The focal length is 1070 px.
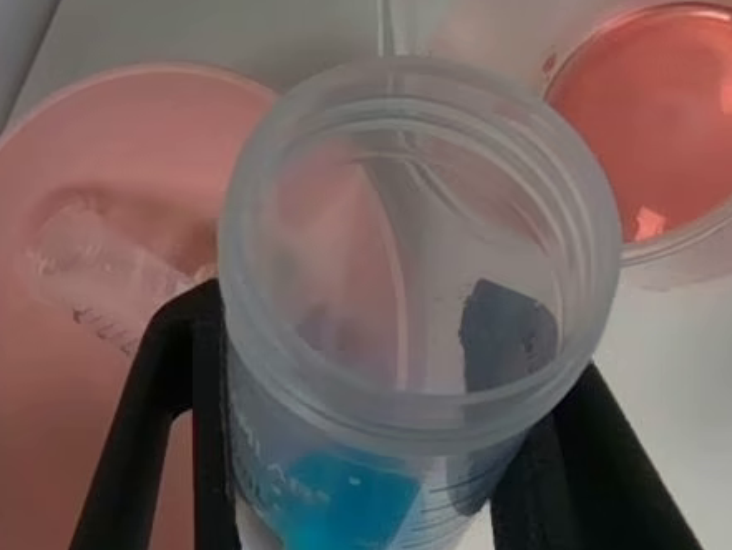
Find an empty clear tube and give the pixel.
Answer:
(100, 261)

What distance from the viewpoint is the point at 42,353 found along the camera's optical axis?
322 millimetres

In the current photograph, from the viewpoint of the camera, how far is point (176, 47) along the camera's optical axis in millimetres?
361

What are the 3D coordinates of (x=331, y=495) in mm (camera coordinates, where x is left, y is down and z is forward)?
(4, 22, 104)

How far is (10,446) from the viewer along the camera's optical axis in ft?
1.013

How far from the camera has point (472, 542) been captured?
1.034ft

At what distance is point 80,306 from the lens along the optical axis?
1.018 feet

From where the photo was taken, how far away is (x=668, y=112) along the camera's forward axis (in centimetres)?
29.7

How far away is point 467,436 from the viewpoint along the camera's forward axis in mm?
93

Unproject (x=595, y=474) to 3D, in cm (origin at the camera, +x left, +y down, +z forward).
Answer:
(-2.0, 1.8, 9.8)

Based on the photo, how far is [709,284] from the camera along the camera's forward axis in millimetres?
294
